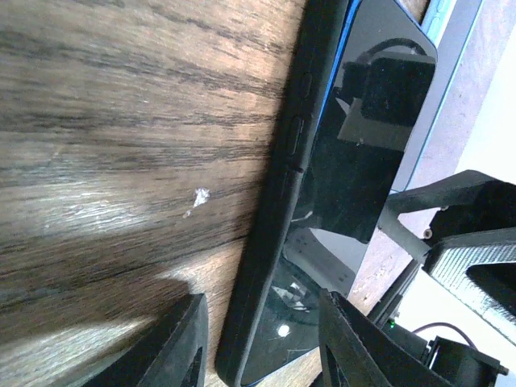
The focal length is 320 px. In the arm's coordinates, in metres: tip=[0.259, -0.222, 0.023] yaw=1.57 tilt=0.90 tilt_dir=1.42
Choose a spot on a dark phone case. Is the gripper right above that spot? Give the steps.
Dark phone case: at (325, 15)
Spot straight below the gripper: (221, 284)
Gap right in the picture ≈ 0.037 m
Gap up in the picture ≈ 0.076 m
Picture right, in the arm's axes = (cos(yaw), sin(yaw)) = (cos(1.57), sin(1.57)) = (0.001, 1.000)
Picture up, in the arm's axes = (-sin(yaw), cos(yaw)) = (-1.000, 0.001)
Move = gap right × picture right + gap up × picture up = 0.037 × (0.001, 1.000) + 0.076 × (-1.000, 0.001) = (-0.076, 0.037) m
New position = tip + move = (0.259, -0.222) + (-0.076, 0.037) = (0.183, -0.185) m
Length of the move = √((-0.076)² + 0.037²) = 0.085 m
Lined up (within 0.02 m)? 0.085 ≥ 0.02, so no
